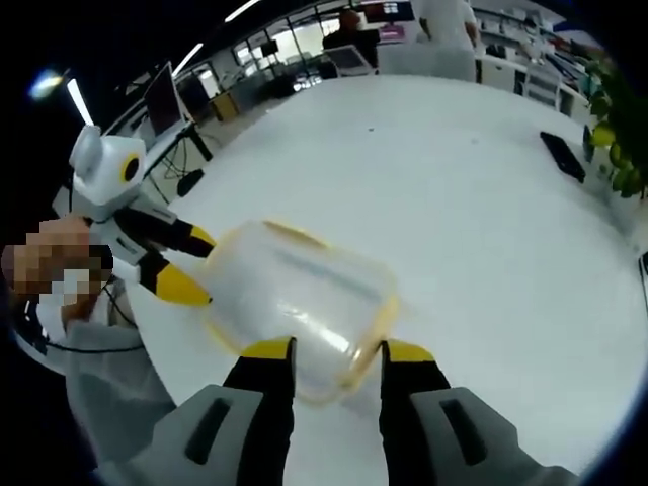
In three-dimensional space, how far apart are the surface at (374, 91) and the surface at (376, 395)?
29.6 inches

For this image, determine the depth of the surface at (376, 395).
5.9 inches

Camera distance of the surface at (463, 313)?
6.5 inches

